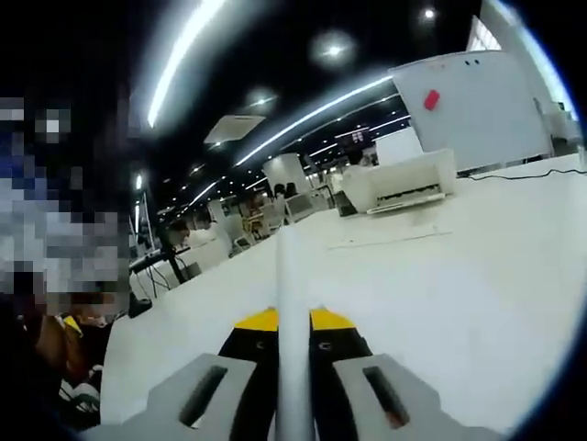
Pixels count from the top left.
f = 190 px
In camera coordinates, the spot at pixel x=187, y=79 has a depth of 1.61 meters.
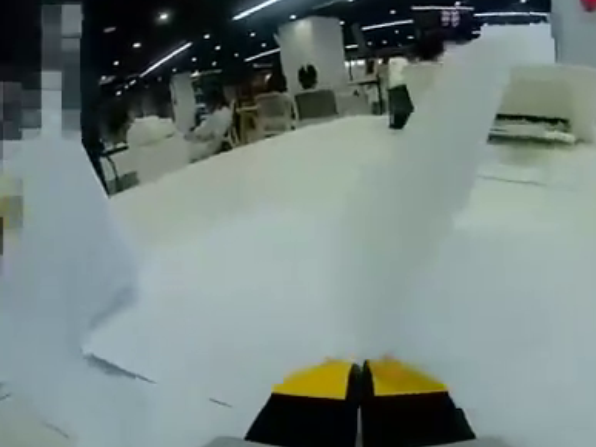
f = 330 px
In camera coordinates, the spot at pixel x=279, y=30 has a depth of 4.72 meters.
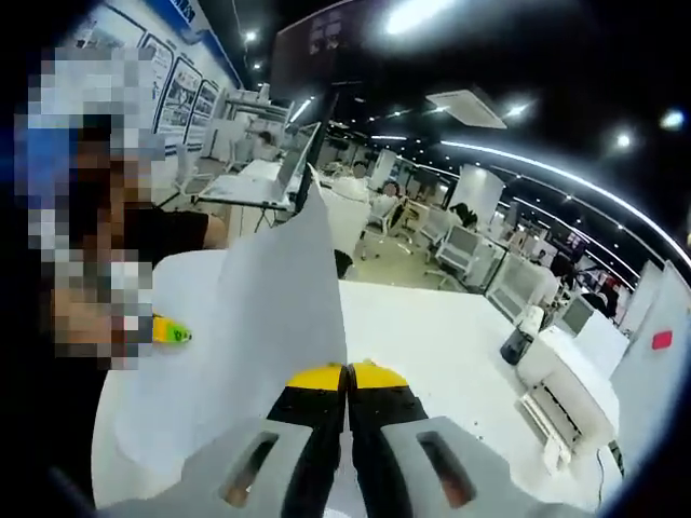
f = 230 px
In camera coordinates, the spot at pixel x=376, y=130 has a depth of 4.68 meters.
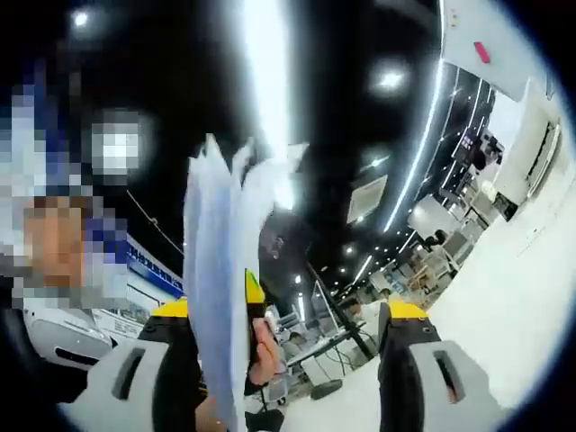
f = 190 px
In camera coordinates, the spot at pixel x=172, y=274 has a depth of 2.33 meters.
